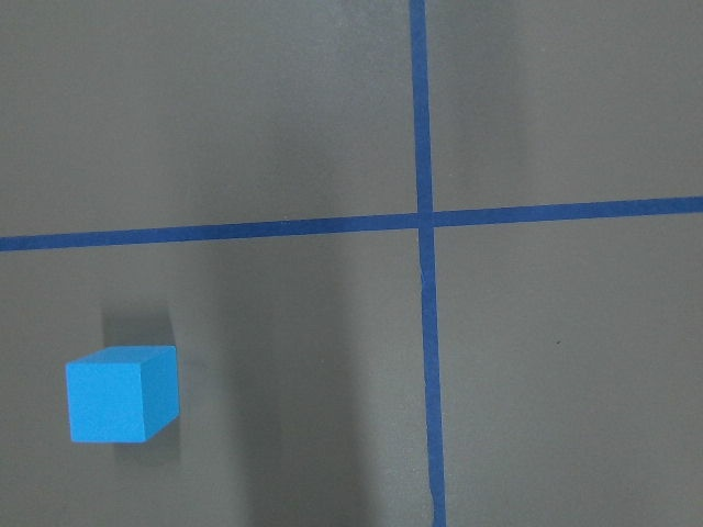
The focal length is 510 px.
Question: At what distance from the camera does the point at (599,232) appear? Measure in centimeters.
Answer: 32.2

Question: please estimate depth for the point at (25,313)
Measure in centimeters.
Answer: 36.3

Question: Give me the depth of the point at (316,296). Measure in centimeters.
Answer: 34.2

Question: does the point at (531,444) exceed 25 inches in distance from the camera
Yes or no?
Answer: No.

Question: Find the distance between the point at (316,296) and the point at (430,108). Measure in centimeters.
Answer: 14.5

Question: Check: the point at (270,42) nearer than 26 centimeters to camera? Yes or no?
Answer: No.

